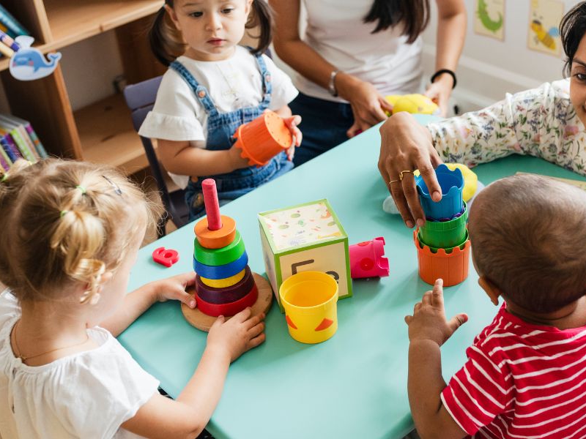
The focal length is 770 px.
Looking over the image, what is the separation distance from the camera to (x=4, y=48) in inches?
93.6

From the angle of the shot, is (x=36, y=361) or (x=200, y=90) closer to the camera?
(x=36, y=361)

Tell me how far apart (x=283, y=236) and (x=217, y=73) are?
754 mm

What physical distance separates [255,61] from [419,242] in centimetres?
88

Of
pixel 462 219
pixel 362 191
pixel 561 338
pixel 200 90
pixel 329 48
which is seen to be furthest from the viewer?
pixel 329 48

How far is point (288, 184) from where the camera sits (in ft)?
5.29

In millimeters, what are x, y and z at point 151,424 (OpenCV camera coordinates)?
(-203, 296, 1114)

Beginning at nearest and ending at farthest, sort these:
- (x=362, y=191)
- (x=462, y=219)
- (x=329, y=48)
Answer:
(x=462, y=219) → (x=362, y=191) → (x=329, y=48)

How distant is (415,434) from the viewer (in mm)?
1534

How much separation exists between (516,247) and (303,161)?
1275 mm

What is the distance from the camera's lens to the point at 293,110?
2389 mm

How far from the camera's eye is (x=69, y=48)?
9.61ft

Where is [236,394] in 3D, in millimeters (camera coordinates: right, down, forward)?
(-85, 261, 1151)

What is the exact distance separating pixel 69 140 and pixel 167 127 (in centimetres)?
98

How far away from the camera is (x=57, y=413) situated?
110 centimetres

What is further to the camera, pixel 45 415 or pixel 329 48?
pixel 329 48

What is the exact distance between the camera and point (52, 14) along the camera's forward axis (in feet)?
8.64

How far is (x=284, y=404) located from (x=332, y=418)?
0.08 meters

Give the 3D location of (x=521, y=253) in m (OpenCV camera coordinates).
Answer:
(0.30, 0.04, 1.01)

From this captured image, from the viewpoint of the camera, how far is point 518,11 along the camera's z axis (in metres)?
2.81

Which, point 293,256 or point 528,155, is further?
point 528,155

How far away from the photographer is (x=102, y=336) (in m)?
1.22

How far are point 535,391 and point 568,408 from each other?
79mm
